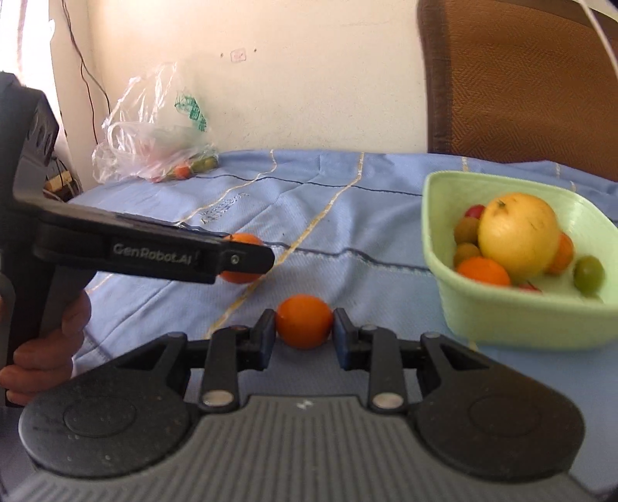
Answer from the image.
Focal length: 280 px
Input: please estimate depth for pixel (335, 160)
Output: ~435 millimeters
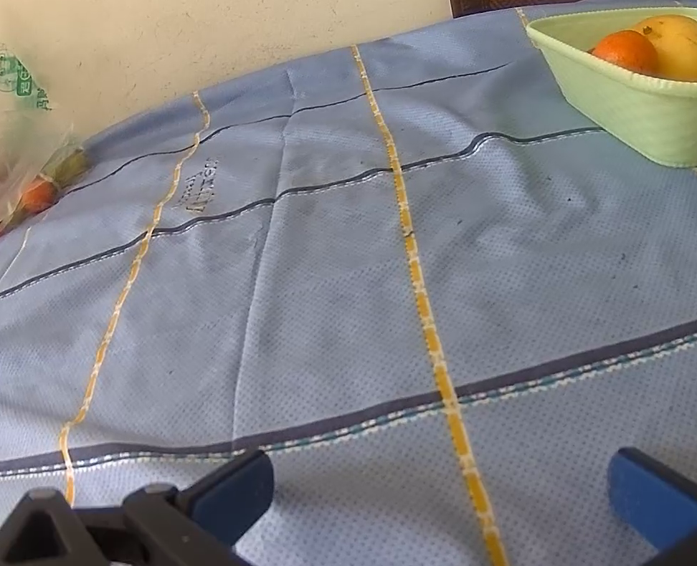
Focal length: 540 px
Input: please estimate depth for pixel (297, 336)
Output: ~214 millimeters
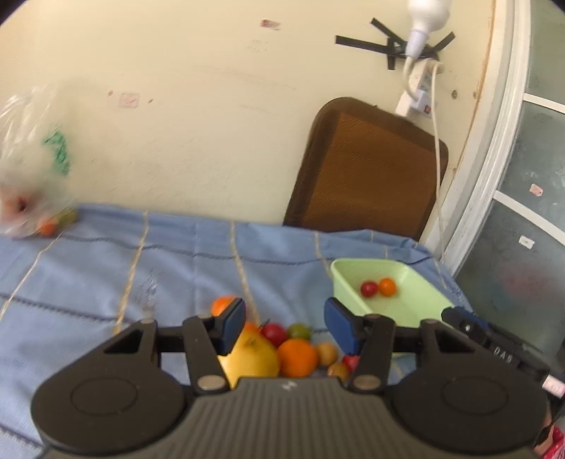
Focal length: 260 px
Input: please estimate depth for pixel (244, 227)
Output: ~483 millimeters
